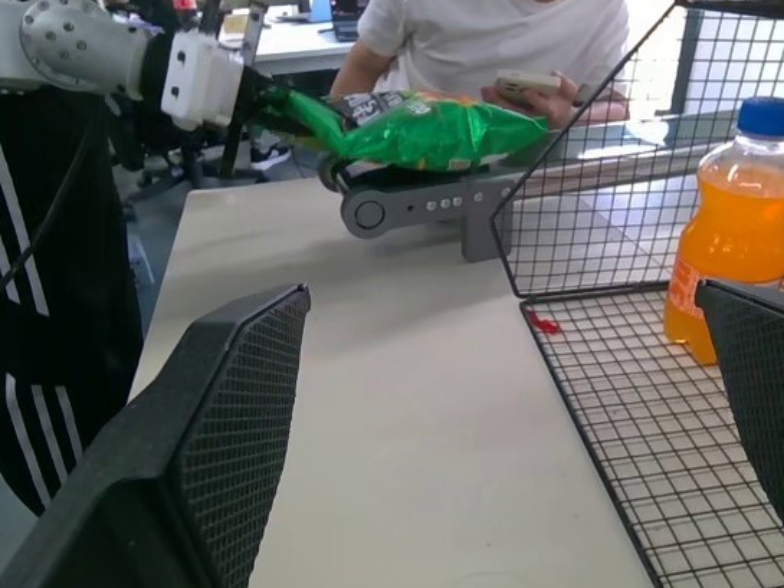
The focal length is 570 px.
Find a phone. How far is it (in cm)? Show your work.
Position in the image: (511, 84)
Edges: (495, 85), (556, 93)
Apparent size = √((556 − 495)² + (93 − 85)²) = 62 px
Real size ≈ 8.7 cm
Distance = focal length × real size / apparent size = 570 × 8.7 / 62 = 80.0 cm
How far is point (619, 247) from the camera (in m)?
0.485
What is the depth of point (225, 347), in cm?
7.0
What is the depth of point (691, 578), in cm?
22.6
